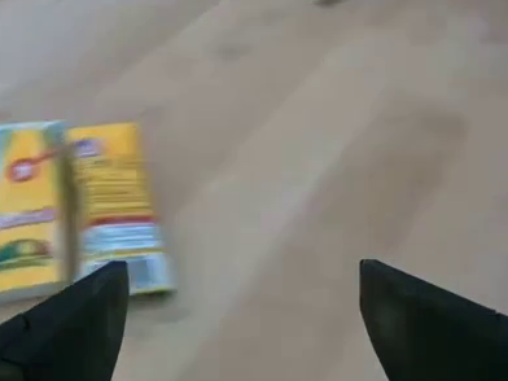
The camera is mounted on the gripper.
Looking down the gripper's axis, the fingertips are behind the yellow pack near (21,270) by five centimetres.
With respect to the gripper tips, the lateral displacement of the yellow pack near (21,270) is eight centimetres left.
